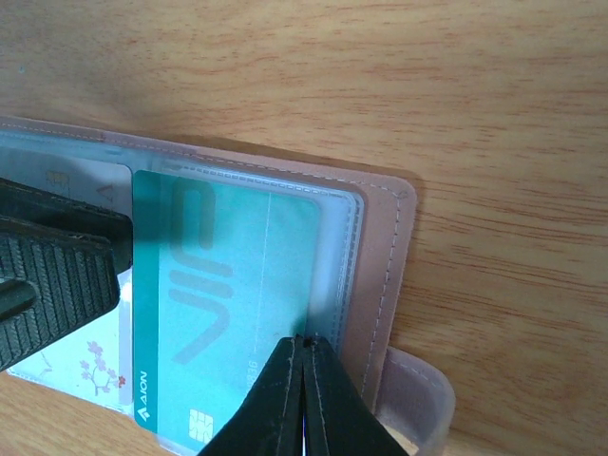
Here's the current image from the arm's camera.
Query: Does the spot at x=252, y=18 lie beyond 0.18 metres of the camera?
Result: No
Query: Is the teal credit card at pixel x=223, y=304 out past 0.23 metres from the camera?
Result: No
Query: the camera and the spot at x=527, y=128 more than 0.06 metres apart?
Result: Yes
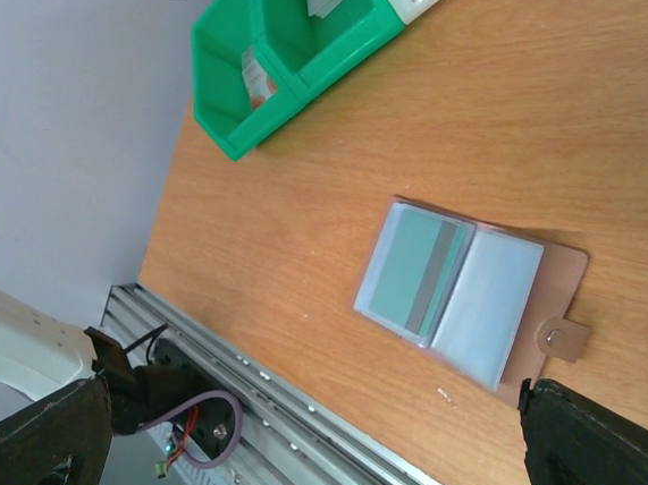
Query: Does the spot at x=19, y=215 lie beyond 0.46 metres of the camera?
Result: Yes
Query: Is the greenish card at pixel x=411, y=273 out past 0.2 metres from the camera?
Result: Yes
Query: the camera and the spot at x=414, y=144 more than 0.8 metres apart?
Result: No
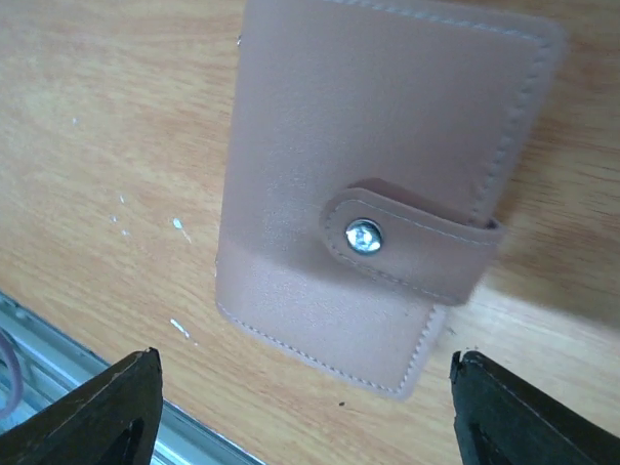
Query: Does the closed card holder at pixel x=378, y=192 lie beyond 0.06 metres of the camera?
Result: Yes
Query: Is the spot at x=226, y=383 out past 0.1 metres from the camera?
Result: Yes
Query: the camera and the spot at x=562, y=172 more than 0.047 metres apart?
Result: Yes
